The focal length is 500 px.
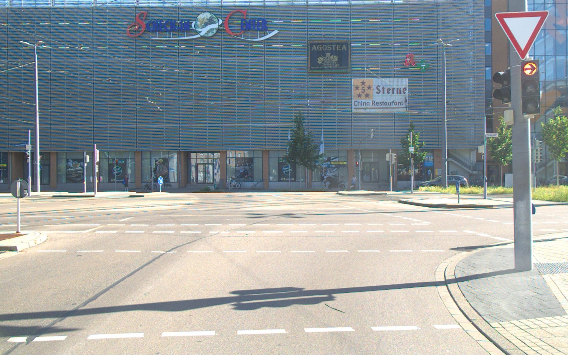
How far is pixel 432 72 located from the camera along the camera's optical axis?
6191 cm

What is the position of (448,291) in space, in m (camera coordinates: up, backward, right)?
(-1.48, -6.82, 2.24)

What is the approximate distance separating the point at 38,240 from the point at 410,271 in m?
7.53

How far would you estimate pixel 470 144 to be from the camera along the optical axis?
6249 cm

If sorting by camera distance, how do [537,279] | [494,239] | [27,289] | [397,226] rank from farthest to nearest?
[397,226] → [494,239] → [537,279] → [27,289]

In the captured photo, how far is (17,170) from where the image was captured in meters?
64.7

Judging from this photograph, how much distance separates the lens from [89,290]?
6.68 meters

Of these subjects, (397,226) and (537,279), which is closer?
(537,279)

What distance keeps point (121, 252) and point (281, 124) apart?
53.5 m

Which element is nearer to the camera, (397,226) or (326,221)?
(397,226)

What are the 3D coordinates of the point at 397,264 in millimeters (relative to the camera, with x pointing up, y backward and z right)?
(-1445, -8724, 1975)

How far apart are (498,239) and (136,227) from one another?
942cm

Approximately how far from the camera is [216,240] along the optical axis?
11.5 meters

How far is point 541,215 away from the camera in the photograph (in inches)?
705

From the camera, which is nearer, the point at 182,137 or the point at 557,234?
the point at 557,234

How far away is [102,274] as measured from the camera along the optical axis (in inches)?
301

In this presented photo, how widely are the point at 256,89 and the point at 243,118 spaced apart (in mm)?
3796

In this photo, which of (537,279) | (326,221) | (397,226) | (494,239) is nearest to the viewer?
(537,279)

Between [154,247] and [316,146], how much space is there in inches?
1731

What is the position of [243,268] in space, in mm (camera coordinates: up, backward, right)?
(-1449, -8459, -680)

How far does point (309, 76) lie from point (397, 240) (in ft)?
172

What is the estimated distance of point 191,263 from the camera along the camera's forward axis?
28.6 feet

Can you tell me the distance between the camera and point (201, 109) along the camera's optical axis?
6292cm
